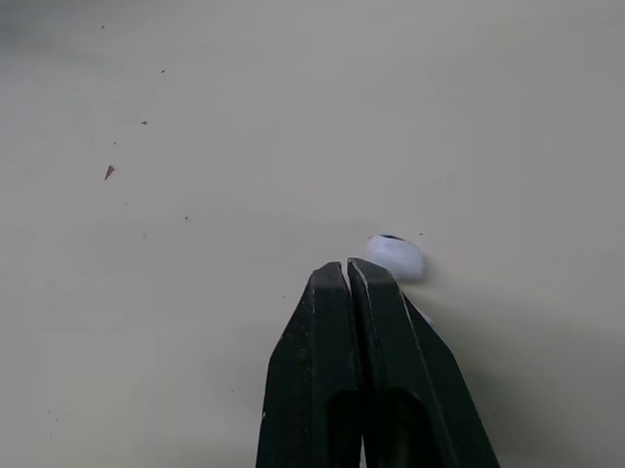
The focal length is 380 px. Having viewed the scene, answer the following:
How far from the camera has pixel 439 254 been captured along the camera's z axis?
11.4 cm

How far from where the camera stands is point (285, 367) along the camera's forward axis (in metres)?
0.063

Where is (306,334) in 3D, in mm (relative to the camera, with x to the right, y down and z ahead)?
(-1, 18, 68)

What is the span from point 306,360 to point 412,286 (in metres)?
0.056

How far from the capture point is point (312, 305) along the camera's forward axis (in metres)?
0.073

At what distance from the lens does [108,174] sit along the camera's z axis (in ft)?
0.516

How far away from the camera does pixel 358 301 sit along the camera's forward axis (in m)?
0.076

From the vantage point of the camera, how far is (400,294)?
0.246 ft

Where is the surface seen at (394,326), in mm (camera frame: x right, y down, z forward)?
(14, 16, 67)

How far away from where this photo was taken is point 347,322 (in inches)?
2.70

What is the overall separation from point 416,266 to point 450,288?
1.1cm

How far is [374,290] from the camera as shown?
0.076 metres

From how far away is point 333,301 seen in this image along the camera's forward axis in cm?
7.3

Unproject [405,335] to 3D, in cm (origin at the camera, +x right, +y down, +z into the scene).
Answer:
(1.6, 1.7, 6.6)
